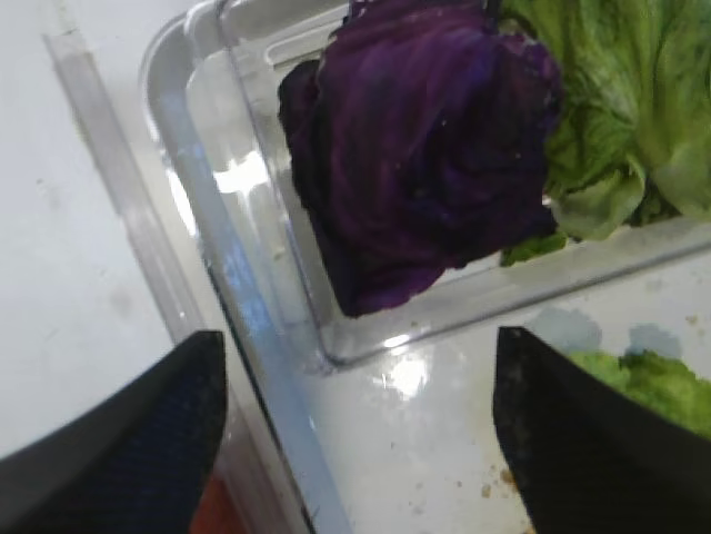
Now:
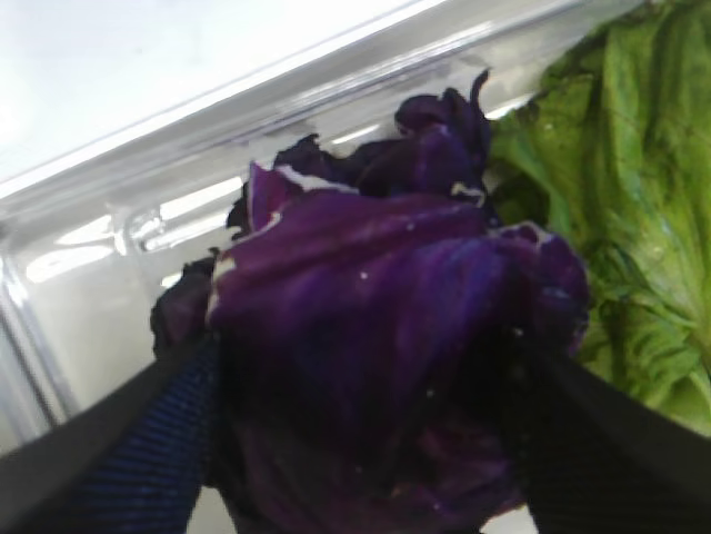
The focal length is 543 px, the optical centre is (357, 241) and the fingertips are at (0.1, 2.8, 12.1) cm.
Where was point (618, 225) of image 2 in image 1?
[582, 55]
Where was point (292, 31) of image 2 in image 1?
out of view
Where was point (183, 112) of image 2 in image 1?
out of view
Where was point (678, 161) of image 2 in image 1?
[619, 8]
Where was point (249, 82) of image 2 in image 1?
out of view
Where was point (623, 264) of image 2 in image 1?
[585, 82]
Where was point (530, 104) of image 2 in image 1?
out of view
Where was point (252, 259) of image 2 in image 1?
[348, 34]
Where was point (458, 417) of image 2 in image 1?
[465, 155]
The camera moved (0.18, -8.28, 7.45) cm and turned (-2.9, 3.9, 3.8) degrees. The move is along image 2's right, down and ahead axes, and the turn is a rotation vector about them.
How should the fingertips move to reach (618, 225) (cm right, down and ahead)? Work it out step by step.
In image 1: (582, 55)
Lens distortion: small
Corrected for the turn = (582, 55) rotated by (2.9, -3.9, -3.8) degrees = (530, 15)
Shift in y = 15 - 225 = -210 px
Pixels from centre = 15 - 241 = -226 px
Depth = (focal length · move down - pixels from centre · move ahead) / shift = (543 · (-8.28) - (-226) · 7.45) / (-210) = (-4496.04 - (-1683.7)) / (-210) = -2812.34 / (-210) = 13.4 cm
Right of the camera = (x - centre x) · depth / focal length = (618 - 357) · 13.4 / 543 = 6.4 cm
Down from the camera = (y - centre y) · depth / focal length = (225 - 241) · 13.4 / 543 = -0.4 cm
From the fingertips = (right, down, depth) - fingertips = (6.4, -0.4, 13.4) - (0.1, 2.8, 12.1) = (6.3, -3.2, 1.3) cm
Between the fingers? no
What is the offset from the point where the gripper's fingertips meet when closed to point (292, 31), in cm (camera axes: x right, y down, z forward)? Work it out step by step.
In image 1: out of view, so can't triangulate
Estimated depth ≈ 14.4 cm
Right of the camera = (x - centre x) · depth / focal length = (292 - 357) · 14.4 / 543 = -1.7 cm
Down from the camera = (y - centre y) · depth / focal length = (31 - 241) · 14.4 / 543 = -5.6 cm
From the fingertips = (right, down, depth) - fingertips = (-1.7, -5.6, 14.4) - (0.1, 2.8, 12.1) = (-1.8, -8.4, 2.3) cm
Between the fingers? no
